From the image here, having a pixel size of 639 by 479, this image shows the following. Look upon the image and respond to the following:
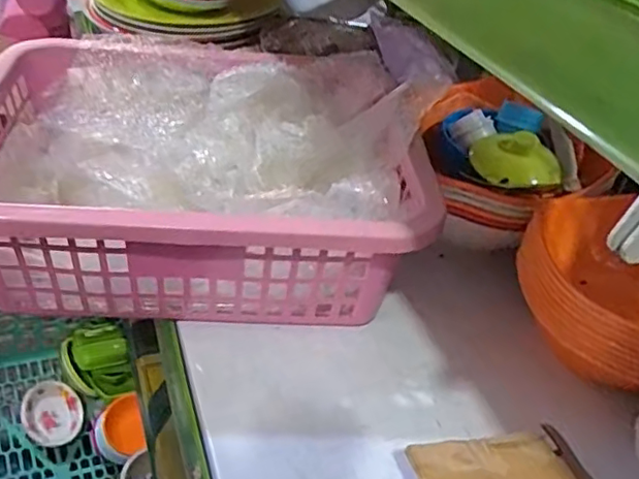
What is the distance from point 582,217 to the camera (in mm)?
589

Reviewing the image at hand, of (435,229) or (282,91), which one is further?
(282,91)

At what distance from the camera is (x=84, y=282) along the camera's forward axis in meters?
0.50

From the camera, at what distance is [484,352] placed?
2.126 feet

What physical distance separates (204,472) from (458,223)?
1.220ft

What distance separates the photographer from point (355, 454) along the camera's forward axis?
1.572 feet

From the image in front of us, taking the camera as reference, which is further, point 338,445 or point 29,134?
point 29,134

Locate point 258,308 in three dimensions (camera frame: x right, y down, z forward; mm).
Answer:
(-54, 61, 539)

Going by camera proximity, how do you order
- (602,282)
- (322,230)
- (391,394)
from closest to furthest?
(322,230)
(391,394)
(602,282)

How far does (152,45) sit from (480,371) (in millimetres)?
491

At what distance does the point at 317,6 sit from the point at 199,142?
19.12 inches

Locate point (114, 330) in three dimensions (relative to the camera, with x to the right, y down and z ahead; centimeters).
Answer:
(-30.0, 13.4, 87.6)

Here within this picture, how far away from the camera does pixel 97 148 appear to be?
621 mm

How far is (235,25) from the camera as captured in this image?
0.83 metres

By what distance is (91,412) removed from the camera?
0.86 m

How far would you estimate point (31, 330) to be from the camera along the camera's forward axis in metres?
0.94

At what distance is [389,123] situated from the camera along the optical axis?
1.928ft

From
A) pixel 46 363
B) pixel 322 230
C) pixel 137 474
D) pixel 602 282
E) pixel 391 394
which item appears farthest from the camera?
pixel 46 363

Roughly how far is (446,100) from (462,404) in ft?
1.19

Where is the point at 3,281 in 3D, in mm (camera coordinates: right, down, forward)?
(-263, 35, 494)

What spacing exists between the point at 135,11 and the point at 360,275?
530mm

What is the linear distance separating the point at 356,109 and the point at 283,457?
0.35 metres

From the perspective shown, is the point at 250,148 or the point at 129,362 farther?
the point at 129,362
